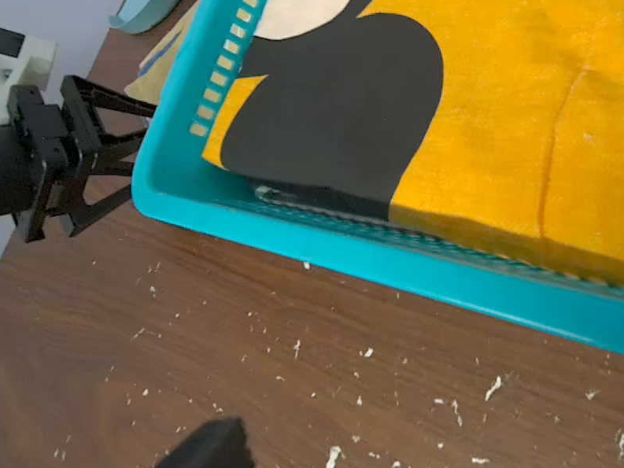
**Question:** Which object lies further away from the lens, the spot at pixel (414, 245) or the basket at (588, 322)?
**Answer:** the spot at pixel (414, 245)

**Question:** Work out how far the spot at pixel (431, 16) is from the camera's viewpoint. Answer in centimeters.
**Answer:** ~26.3 cm

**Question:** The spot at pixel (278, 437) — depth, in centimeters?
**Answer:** ~35.7 cm

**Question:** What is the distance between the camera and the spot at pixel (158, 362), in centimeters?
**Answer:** ~45.6 cm

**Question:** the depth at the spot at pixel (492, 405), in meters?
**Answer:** ~0.266 m

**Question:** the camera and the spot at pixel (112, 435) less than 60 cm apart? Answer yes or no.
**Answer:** yes

